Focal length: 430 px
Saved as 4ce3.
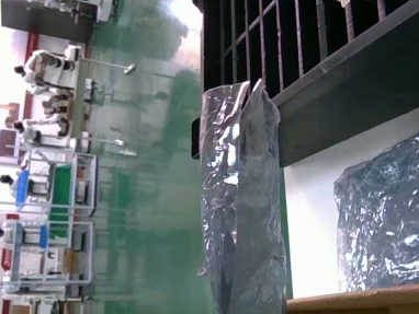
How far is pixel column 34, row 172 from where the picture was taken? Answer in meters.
6.41
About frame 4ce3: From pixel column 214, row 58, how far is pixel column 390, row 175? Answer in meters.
0.33
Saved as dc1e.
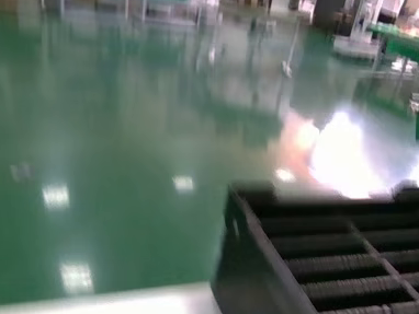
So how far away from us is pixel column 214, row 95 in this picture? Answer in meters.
4.01
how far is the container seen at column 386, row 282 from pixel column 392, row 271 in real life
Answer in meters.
0.03
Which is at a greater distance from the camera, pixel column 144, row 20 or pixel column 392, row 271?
pixel column 144, row 20
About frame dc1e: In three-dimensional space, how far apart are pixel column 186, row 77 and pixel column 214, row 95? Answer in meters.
0.54
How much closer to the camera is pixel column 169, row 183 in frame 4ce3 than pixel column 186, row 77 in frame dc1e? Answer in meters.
0.69
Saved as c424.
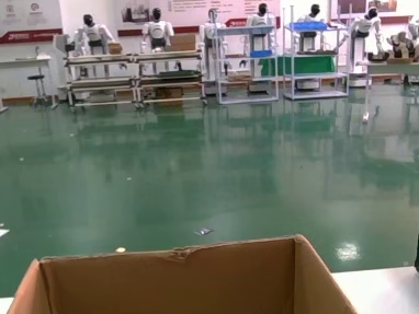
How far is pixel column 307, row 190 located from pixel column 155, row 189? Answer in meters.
1.16
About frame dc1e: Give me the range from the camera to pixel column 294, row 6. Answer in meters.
4.60
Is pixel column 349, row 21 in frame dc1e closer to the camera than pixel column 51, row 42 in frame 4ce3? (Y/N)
Y
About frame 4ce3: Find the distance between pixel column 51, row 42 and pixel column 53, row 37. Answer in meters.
0.13
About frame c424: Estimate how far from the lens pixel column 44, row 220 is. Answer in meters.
2.94
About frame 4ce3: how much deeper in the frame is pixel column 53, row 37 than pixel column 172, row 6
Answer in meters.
3.71
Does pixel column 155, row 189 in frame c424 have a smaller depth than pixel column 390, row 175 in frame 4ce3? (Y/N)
N
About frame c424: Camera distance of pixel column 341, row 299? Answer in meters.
0.30
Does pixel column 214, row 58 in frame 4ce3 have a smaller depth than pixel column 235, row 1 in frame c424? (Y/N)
Y
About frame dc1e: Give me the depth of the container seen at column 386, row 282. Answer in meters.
0.46
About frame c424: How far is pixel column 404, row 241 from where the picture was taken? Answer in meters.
2.38
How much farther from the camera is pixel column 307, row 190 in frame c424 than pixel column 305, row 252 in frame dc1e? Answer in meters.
2.66
